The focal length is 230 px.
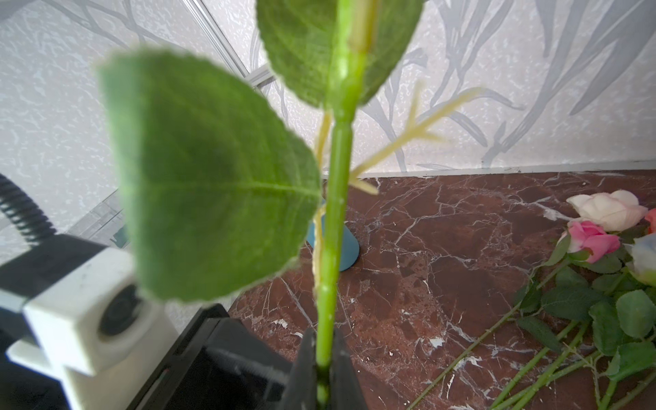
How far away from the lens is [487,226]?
1.484ft

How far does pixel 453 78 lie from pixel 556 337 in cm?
44.0

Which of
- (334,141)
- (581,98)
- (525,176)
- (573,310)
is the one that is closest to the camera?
(334,141)

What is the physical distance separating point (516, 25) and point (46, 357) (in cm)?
59.6

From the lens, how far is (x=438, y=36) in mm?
430

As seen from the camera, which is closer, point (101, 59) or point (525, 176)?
point (525, 176)

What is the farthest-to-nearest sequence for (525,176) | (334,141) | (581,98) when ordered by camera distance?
1. (525,176)
2. (581,98)
3. (334,141)

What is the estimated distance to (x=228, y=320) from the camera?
145mm

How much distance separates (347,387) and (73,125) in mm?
716

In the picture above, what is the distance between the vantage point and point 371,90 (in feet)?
0.235

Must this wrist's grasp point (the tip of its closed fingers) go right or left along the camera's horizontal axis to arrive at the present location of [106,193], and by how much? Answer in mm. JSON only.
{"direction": "left", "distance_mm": 494}

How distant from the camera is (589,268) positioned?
325mm

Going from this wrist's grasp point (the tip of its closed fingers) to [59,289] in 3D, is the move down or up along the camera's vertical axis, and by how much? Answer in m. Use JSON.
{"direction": "up", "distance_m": 0.025}

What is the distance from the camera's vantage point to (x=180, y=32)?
24.39 inches

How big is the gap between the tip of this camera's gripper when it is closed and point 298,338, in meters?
0.474

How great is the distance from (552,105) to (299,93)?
56.9 cm

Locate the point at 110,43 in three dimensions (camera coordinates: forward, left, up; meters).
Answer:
(0.526, 0.476, 0.349)

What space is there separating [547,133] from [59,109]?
38.77 inches

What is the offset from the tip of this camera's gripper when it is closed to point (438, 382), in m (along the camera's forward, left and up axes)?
(0.251, -0.179, -0.196)

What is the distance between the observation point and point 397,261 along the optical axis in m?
0.505

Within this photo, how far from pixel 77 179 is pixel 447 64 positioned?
0.807 metres

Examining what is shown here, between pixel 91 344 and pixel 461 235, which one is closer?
pixel 91 344

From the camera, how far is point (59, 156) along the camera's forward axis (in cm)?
48.0

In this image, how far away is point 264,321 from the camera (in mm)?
591

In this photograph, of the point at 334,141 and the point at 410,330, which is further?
the point at 410,330

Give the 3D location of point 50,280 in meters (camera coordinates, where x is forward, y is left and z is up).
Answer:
(0.076, 0.089, -0.023)

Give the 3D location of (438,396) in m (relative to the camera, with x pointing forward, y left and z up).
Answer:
(0.335, -0.173, -0.258)
